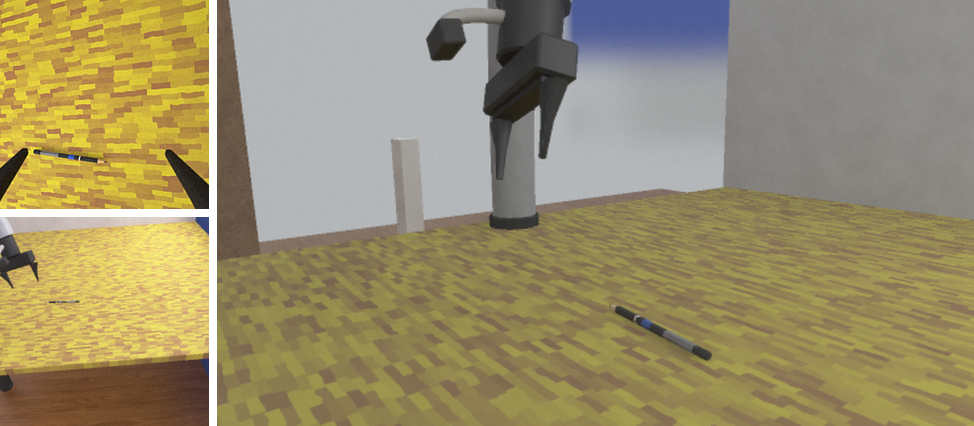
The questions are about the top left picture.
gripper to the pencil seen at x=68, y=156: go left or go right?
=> left
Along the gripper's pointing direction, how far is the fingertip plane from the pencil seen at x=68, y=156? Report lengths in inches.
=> 5
